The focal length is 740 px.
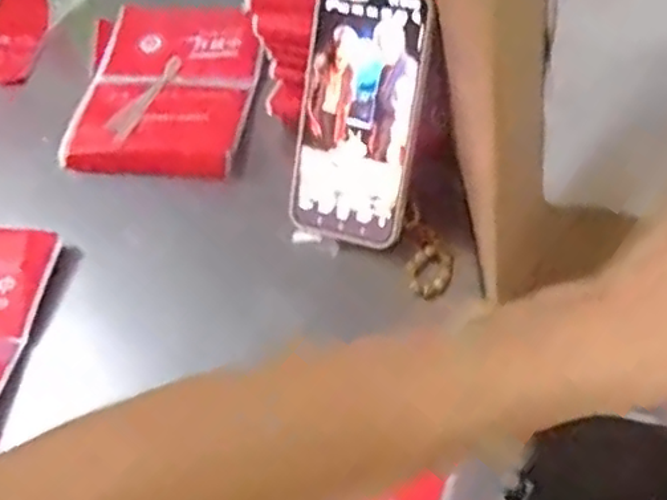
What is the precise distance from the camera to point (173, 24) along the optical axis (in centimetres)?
60.4

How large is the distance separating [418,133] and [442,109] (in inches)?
0.80

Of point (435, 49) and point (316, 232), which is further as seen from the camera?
point (316, 232)

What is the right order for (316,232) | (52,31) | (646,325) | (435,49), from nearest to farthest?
(646,325) → (435,49) → (316,232) → (52,31)

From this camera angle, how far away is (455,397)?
226 millimetres

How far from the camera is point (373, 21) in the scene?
44.1 cm

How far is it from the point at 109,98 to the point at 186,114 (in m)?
0.063

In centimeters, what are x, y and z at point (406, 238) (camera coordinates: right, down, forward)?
(4.6, -0.7, 45.9)

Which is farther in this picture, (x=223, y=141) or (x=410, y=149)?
(x=223, y=141)

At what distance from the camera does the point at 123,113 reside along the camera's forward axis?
55.0 cm

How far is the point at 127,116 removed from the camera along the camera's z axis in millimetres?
547

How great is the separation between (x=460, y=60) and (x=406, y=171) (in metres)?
0.073

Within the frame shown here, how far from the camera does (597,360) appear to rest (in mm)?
219

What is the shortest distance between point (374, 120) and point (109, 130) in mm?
201

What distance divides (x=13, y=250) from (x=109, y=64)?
180 mm

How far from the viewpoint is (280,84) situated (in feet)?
1.760

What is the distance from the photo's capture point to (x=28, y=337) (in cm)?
46.4

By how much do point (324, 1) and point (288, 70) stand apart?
0.088 meters

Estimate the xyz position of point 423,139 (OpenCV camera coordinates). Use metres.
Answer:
(0.055, -0.066, 0.444)

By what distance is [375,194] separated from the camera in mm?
457

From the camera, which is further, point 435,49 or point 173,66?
point 173,66

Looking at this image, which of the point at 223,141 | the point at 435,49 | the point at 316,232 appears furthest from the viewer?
the point at 223,141

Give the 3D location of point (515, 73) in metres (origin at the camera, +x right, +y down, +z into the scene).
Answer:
(0.109, -0.106, 0.437)
